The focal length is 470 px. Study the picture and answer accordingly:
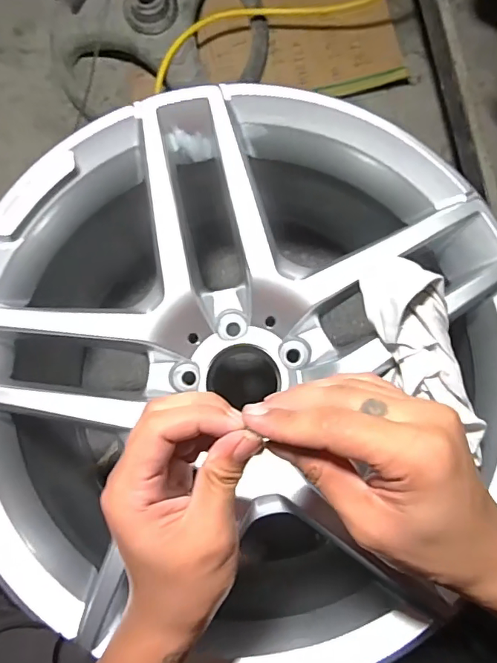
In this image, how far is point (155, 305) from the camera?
0.418 m

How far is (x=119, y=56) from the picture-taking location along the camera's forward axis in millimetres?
968

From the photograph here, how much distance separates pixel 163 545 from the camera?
0.222 m

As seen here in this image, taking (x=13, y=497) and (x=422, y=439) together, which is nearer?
(x=422, y=439)

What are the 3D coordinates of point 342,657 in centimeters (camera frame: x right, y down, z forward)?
(8.0, 27.5, 36.5)

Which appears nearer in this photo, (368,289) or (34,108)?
(368,289)

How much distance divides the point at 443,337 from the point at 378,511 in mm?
207

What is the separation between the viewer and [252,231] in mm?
414

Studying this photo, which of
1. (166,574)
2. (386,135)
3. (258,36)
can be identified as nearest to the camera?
(166,574)

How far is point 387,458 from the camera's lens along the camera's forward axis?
0.200 meters

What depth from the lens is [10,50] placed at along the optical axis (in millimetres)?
1022

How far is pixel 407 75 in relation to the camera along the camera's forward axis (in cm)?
94.4

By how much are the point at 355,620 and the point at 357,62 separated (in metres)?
0.952

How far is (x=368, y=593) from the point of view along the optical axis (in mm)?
382

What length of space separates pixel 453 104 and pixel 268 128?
19.24 inches

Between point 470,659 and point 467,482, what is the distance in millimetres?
256

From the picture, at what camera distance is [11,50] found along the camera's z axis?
3.355 ft

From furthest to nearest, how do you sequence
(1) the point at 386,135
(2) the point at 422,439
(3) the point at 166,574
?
1. (1) the point at 386,135
2. (3) the point at 166,574
3. (2) the point at 422,439

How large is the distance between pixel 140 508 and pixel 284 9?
3.499 ft

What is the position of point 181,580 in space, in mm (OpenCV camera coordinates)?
(-33, 125, 223)

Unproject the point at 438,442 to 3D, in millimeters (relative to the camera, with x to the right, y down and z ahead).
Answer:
(83, 49, 195)

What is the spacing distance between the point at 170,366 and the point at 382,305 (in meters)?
0.200

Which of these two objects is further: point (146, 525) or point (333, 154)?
point (333, 154)
